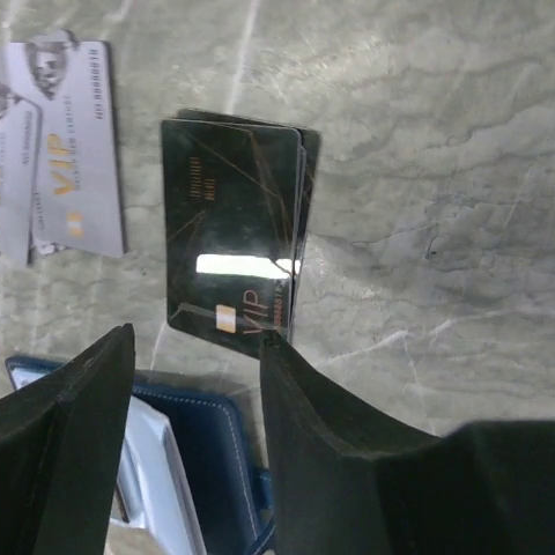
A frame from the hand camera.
### How big is the gap between the gripper tips and the silvery VIP card at (56, 66) in centimetres? A rough figure will do. Answer in a sentence.
The distance separating the silvery VIP card at (56, 66) from the fingertips is 12 cm.

### Quick one: fingertip distance to the black card at (230, 162) in centimetres? A rough figure will do. Answer in a sentence.
The black card at (230, 162) is located 6 cm from the end effector's fingertips.

